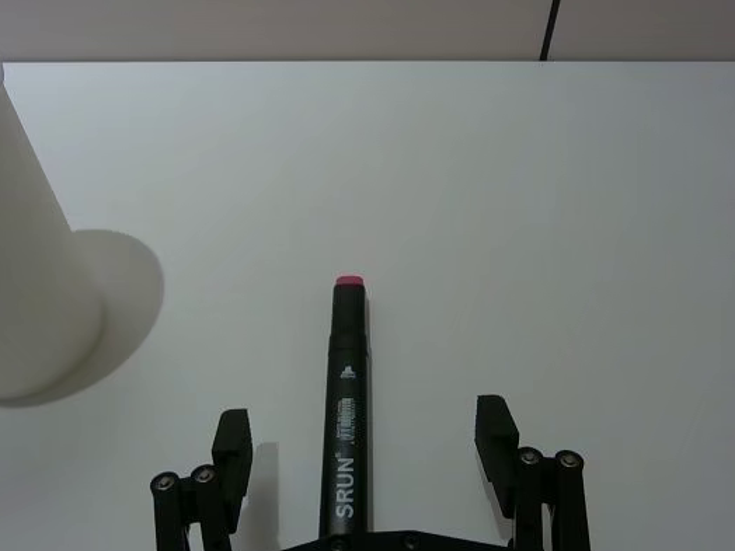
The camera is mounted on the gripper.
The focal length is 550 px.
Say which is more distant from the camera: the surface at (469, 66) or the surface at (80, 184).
The surface at (469, 66) is the more distant one.
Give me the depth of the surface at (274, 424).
The depth is 21.3 centimeters.
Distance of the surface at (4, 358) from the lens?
Depth: 19.1 centimeters.
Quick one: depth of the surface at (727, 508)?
About 18.9 centimeters.
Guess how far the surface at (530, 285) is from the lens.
Approximately 24.5 centimeters.
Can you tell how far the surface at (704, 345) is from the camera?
Maybe 22.4 centimeters.
